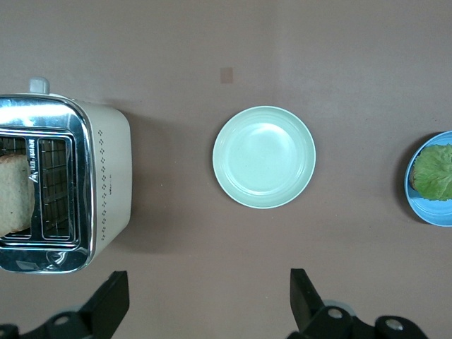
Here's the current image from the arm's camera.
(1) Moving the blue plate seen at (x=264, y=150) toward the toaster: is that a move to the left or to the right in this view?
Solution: left
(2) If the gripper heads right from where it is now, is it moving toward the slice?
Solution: no
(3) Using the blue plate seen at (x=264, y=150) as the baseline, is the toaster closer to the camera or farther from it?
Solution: closer
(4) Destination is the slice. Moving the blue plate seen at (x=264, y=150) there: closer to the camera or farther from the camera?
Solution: closer
